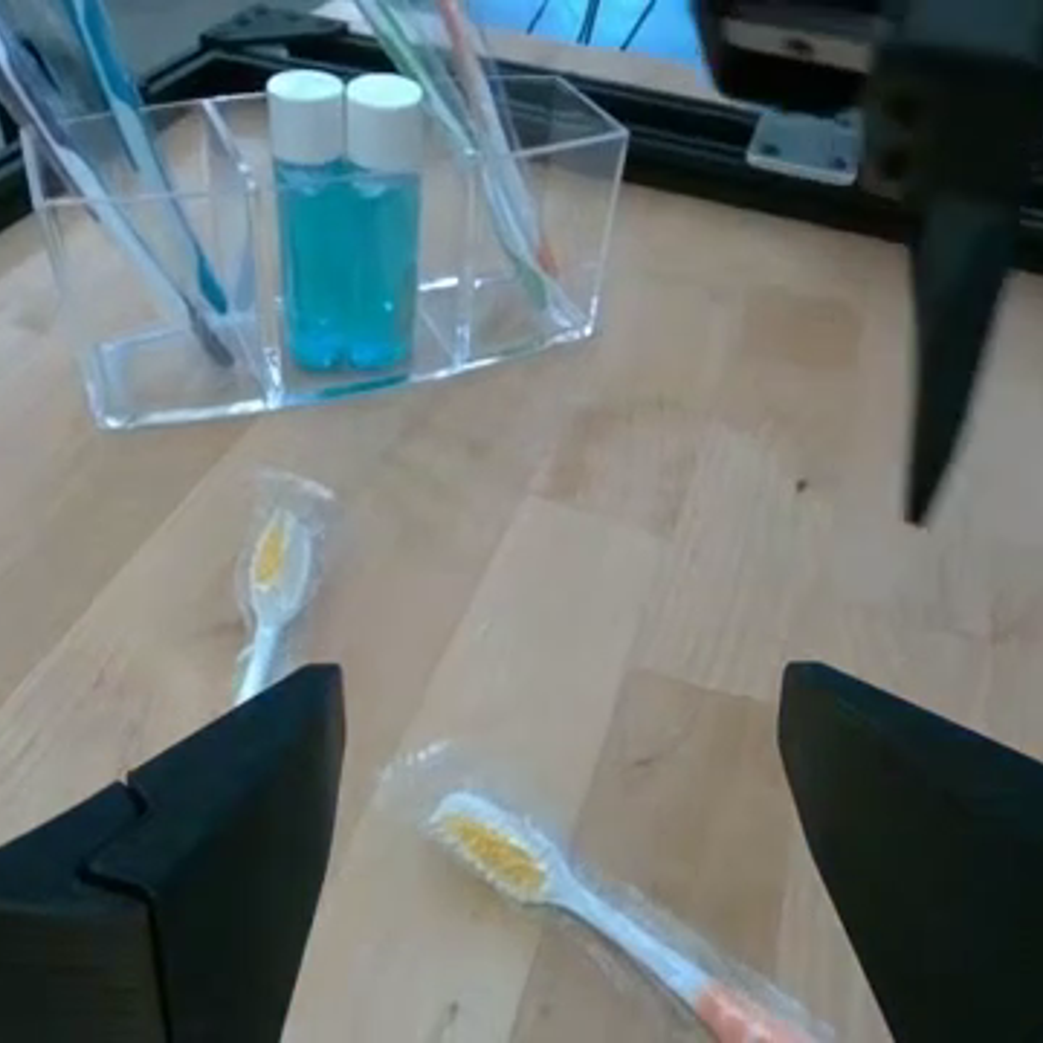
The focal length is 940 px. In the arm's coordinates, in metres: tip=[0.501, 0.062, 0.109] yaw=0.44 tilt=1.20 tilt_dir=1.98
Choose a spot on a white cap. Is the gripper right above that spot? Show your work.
White cap: pixel (383, 97)
Spot straight below the gripper: below the image
Gap right in the image ≈ -0.035 m
Gap up in the image ≈ 0.222 m
Image right, in the arm's axes = (cos(yaw), sin(yaw)) = (cos(0.44), sin(0.44)) = (0.905, 0.426)
Image up, in the arm's axes = (-sin(yaw), cos(yaw)) = (-0.426, 0.905)
Move = gap right × image right + gap up × image up = -0.035 × (0.905, 0.426) + 0.222 × (-0.426, 0.905) = (-0.126, 0.186) m
Goal = tip + move = (0.501, 0.062) + (-0.126, 0.186) = (0.375, 0.248) m
Length of the move = √((-0.126)² + 0.186²) = 0.225 m
Lined up (within 0.02 m)? 0.225 ≥ 0.02, so no
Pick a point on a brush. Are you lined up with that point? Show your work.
Brush: pixel (485, 835)
Spot straight below the gripper: below the image
Gap right in the image ≈ 0.000 m
Gap up in the image ≈ 0.038 m
Image right, in the arm's axes = (cos(yaw), sin(yaw)) = (cos(0.44), sin(0.44)) = (0.905, 0.426)
Image up, in the arm's axes = (-sin(yaw), cos(yaw)) = (-0.426, 0.905)
Move = gap right × image right + gap up × image up = 0.000 × (0.905, 0.426) + 0.038 × (-0.426, 0.905) = (-0.016, 0.034) m
Goal = tip + move = (0.501, 0.062) + (-0.016, 0.034) = (0.485, 0.096) m
Length of the move = √((-0.016)² + 0.034²) = 0.038 m
Lined up (within 0.02 m)? 0.038 ≥ 0.02, so no
